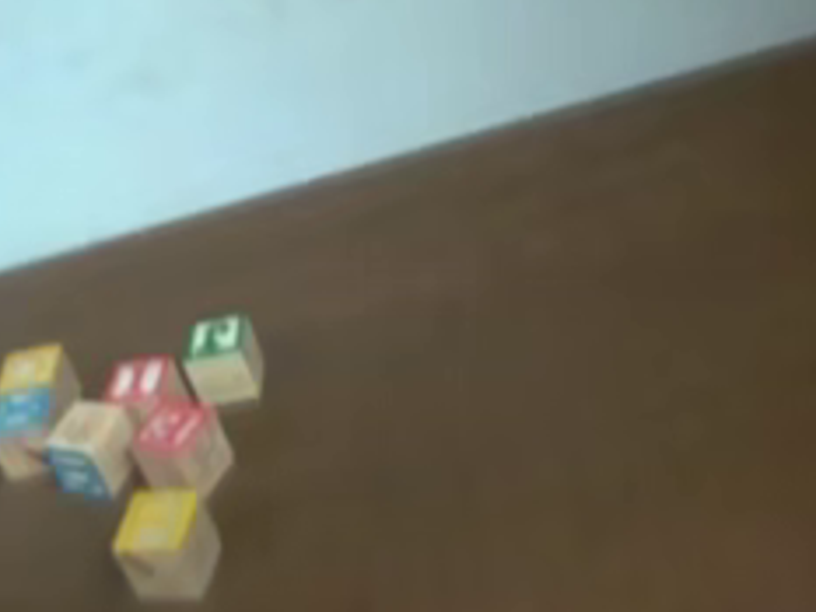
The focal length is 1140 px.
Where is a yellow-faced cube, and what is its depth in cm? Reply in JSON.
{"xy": [162, 543], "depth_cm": 45.6}
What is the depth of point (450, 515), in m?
0.47
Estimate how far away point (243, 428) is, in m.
0.55
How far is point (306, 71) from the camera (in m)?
0.69
